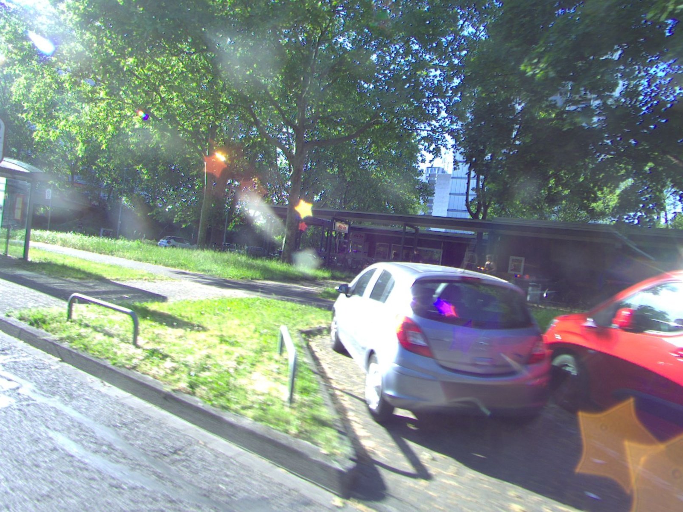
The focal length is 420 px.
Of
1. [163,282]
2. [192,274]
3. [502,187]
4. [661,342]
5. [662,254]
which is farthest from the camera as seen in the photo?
[662,254]

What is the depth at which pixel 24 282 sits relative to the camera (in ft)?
28.9

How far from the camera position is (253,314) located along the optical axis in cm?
813

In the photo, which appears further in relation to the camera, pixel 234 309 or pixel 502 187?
pixel 502 187

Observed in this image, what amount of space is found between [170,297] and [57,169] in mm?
65749

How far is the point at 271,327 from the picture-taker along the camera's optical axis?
7.00 metres

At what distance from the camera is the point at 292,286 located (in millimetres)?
14489

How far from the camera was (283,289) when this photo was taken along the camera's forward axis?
13359mm

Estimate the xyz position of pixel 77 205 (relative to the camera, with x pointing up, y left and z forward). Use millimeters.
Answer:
(5748, 31699, 51861)

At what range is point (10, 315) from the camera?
605cm

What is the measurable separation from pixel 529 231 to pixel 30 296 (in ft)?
62.6

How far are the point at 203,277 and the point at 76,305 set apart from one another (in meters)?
7.66

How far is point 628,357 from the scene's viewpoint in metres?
4.06

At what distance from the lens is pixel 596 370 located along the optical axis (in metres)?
4.43

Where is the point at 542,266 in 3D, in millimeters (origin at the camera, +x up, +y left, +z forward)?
(-515, -10357, 21303)

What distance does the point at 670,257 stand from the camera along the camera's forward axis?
1869cm

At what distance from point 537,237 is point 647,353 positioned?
19176 mm

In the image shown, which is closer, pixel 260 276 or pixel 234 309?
pixel 234 309

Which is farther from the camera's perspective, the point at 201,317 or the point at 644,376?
the point at 201,317

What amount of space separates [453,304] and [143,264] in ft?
47.9

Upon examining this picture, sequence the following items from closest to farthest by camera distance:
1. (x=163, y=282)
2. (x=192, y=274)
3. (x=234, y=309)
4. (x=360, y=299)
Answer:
(x=360, y=299)
(x=234, y=309)
(x=163, y=282)
(x=192, y=274)

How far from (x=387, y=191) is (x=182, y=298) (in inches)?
1509

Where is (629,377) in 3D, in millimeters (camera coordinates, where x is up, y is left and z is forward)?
(-1158, -2844, 4035)
